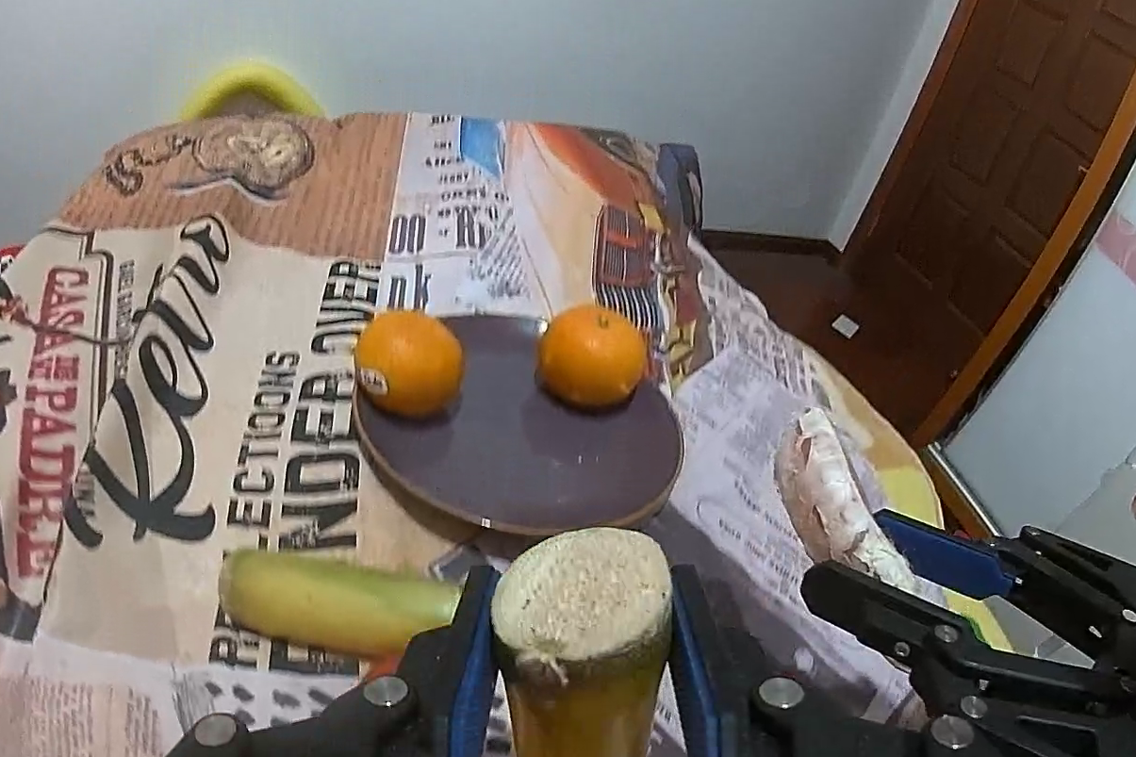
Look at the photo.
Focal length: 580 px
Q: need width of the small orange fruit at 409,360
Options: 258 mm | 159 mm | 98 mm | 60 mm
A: 60 mm
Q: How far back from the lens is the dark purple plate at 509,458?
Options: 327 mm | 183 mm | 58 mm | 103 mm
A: 327 mm
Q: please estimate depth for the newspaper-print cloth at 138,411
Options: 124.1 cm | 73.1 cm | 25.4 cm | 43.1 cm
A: 25.4 cm
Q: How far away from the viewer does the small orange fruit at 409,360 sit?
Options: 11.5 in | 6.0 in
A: 11.5 in
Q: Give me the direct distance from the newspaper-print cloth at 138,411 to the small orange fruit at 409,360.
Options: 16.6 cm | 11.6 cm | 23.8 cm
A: 16.6 cm
